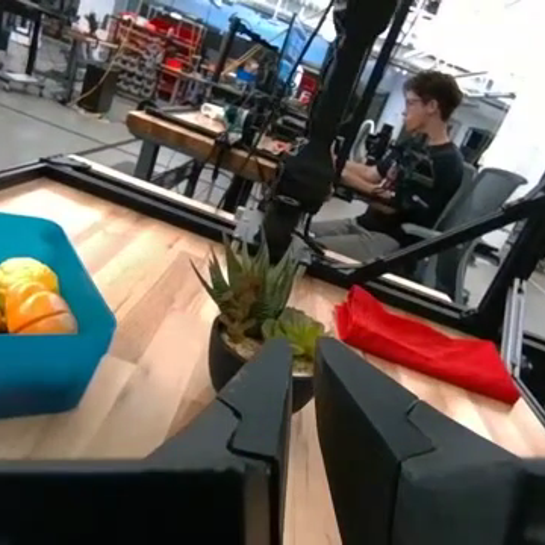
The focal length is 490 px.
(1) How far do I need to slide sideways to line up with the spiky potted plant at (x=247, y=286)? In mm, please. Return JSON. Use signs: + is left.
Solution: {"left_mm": 25}
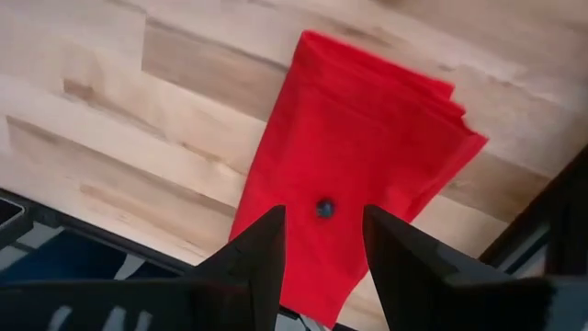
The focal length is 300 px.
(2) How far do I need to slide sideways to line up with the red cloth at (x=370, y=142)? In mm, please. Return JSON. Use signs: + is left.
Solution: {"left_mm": -37}
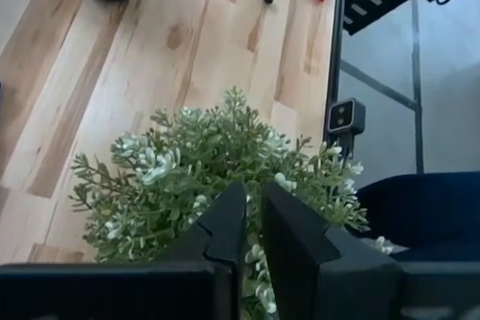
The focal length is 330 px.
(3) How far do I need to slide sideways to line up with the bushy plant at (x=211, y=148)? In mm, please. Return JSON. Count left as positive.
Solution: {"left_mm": 20}
